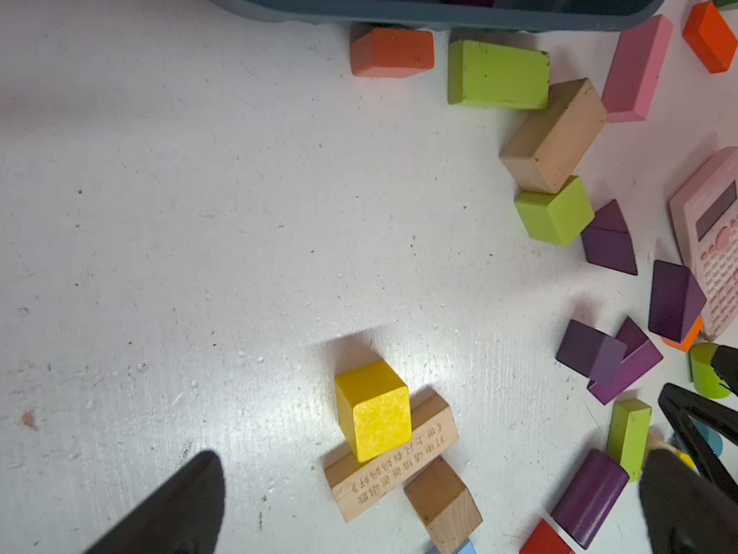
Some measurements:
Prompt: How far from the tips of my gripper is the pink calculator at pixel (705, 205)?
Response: 335 millimetres

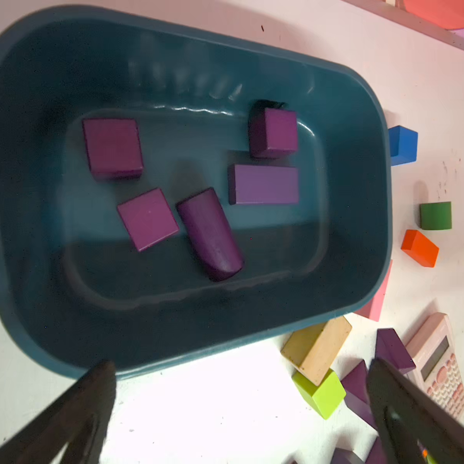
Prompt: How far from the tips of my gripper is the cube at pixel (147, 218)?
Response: 103 millimetres

